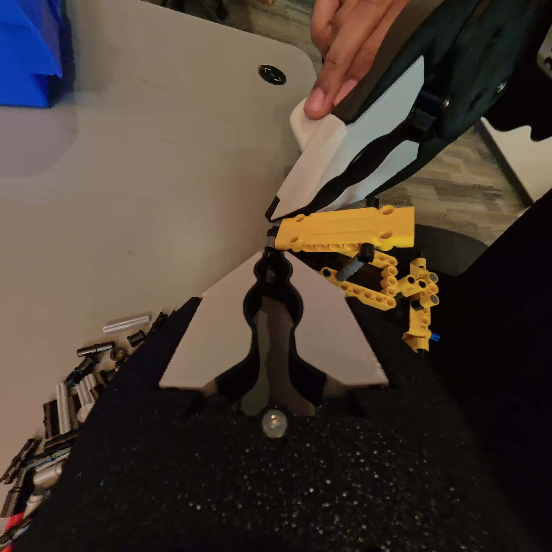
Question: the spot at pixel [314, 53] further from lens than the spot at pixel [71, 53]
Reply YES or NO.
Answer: YES.

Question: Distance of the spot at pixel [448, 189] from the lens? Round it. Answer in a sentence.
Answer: I'd estimate 162 centimetres.

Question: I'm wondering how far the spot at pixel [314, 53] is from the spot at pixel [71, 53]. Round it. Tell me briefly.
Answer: ~225 centimetres

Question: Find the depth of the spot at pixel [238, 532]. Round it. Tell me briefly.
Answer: Close to 4 centimetres.

